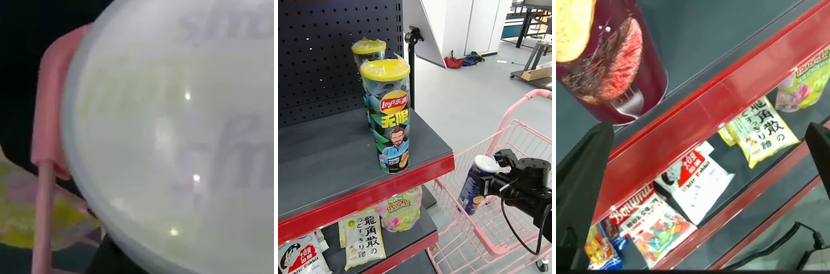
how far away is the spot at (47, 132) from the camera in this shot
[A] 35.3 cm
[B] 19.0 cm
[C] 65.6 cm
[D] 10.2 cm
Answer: [B] 19.0 cm
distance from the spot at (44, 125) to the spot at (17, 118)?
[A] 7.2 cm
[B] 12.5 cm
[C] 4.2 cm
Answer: [A] 7.2 cm
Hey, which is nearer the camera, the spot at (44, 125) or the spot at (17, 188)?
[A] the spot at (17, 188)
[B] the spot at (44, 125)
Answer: [B] the spot at (44, 125)
